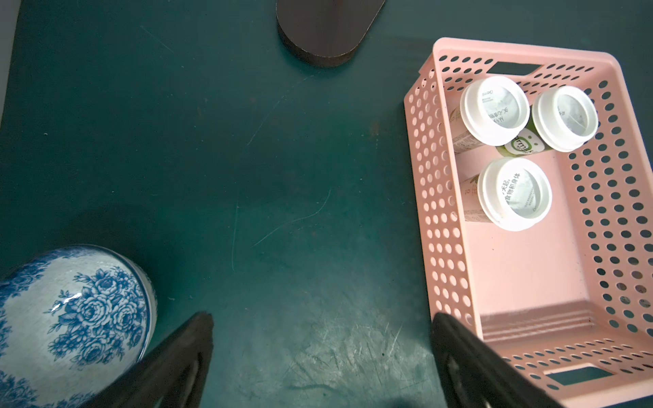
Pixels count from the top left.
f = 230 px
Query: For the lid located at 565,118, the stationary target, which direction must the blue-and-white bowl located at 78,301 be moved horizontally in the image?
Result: Right
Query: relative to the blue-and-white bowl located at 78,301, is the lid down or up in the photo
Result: Up
